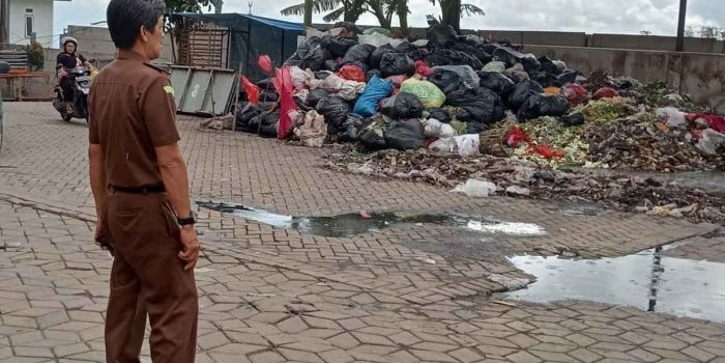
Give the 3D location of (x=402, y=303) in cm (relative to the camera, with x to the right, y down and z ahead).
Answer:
(24, 74, 488)

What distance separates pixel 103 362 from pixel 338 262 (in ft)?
7.74

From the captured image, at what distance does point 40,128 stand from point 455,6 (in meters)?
9.49

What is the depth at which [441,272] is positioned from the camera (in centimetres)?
569

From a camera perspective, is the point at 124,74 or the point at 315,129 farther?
the point at 315,129

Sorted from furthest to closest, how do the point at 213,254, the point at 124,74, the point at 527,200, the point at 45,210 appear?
1. the point at 527,200
2. the point at 45,210
3. the point at 213,254
4. the point at 124,74

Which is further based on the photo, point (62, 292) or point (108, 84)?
point (62, 292)

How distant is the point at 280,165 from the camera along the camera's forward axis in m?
10.7

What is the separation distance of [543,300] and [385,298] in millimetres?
1056

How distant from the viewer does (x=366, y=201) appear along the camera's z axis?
27.3 ft

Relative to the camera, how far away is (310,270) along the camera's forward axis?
5469mm

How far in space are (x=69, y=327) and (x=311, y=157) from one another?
25.3ft

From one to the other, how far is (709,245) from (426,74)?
7.92 metres

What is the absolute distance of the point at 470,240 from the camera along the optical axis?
6.80m

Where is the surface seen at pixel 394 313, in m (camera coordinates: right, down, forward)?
(0.18, 0.77, 4.66)

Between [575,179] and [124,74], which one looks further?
[575,179]

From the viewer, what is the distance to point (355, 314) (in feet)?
15.0

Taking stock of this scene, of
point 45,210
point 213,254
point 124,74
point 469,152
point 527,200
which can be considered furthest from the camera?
point 469,152

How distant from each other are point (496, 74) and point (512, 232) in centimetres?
743

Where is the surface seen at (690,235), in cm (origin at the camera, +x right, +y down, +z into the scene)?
(308, 51, 753)

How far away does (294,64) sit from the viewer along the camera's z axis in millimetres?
16078

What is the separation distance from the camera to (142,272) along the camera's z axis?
2990mm

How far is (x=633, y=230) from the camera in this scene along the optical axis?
757cm
